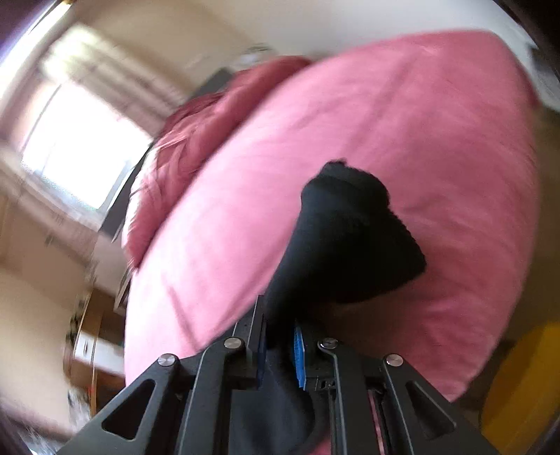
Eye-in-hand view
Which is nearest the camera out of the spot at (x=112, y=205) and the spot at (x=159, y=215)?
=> Between the spot at (x=112, y=205) and the spot at (x=159, y=215), the one closer to the camera is the spot at (x=159, y=215).
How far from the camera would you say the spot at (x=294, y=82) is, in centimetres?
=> Relative to the camera, the spot at (x=294, y=82) sits at a depth of 82.0 centimetres.
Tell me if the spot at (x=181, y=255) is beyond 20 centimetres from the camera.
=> yes
